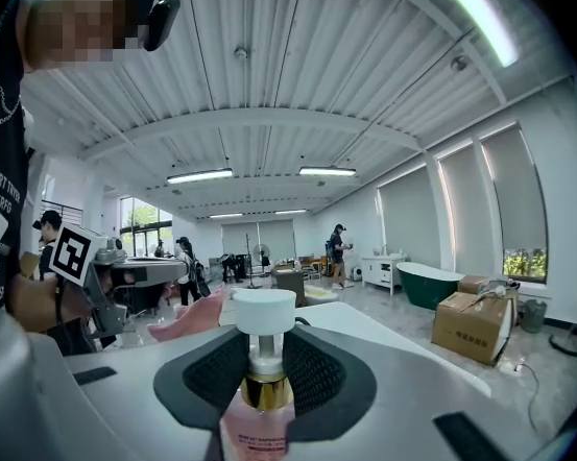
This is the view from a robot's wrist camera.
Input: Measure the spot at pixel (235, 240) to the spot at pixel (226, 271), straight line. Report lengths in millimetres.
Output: approximately 1271 millimetres
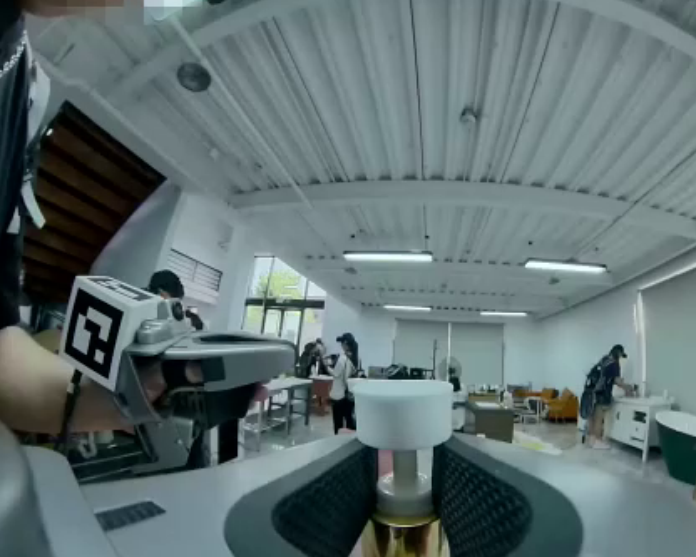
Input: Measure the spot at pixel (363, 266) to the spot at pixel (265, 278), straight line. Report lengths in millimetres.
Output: approximately 4085 millimetres
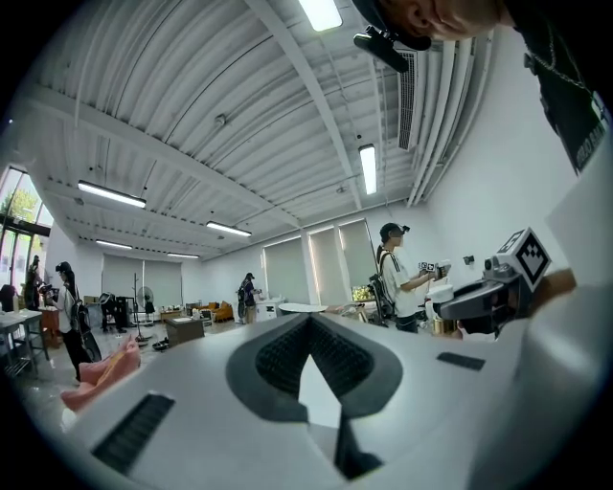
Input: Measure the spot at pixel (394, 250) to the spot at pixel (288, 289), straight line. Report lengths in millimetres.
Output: approximately 3523 millimetres
